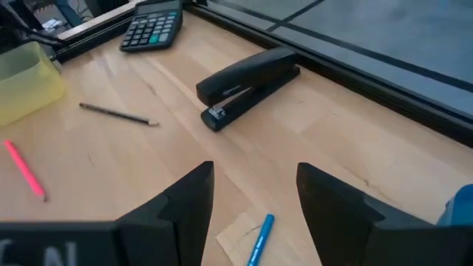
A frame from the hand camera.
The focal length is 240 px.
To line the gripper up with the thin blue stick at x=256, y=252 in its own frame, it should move 0.2 in right and 4.4 in down.
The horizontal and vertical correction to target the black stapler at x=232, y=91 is 0.6 in left and 0.1 in up.
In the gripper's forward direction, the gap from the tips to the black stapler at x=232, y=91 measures 7.2 in.
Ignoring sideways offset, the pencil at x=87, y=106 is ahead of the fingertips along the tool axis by 11.2 in.
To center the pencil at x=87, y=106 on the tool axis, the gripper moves 10.1 in left and 1.7 in down.
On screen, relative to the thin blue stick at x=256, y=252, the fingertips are higher.
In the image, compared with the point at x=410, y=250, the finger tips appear higher.
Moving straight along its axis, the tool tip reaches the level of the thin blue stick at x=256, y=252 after 2.3 in.
